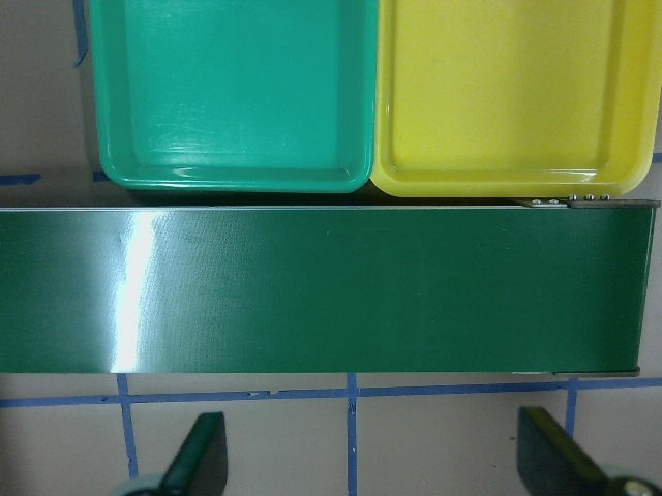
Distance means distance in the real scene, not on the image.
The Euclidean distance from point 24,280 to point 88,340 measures 76 millimetres.
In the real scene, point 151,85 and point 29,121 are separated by 125 millimetres, point to point.
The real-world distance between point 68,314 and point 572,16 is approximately 533 millimetres.
